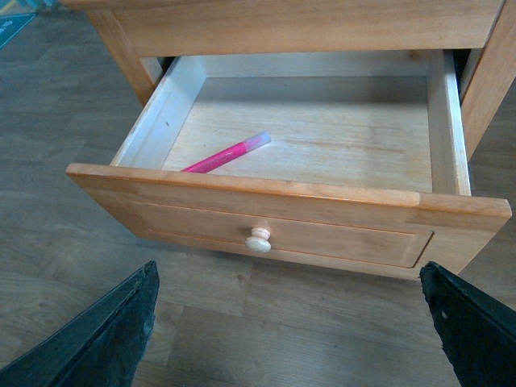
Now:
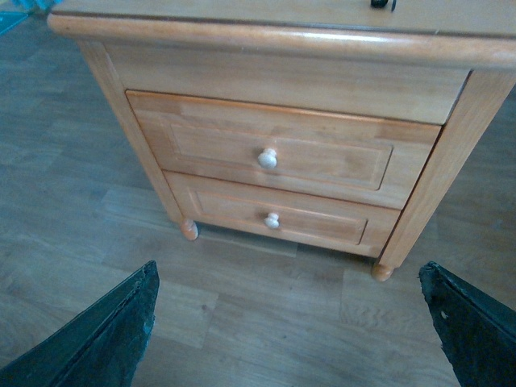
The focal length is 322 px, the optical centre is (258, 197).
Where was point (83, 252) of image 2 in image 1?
[117, 236]
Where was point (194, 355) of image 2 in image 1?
[235, 323]
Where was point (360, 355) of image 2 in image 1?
[402, 310]
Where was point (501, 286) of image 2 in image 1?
out of view
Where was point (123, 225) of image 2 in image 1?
hidden
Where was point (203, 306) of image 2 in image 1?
[239, 276]
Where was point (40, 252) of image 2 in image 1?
[78, 239]
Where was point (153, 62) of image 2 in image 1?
[165, 23]
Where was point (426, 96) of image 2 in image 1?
[461, 16]
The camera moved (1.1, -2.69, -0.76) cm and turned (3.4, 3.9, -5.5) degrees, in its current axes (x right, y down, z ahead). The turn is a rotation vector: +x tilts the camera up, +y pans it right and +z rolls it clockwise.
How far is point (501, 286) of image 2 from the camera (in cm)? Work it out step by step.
In image 1: out of view, so can't triangulate
Depth: about 61.5 cm
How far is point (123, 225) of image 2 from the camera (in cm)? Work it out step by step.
In image 1: hidden, so can't triangulate
Depth: about 78.5 cm
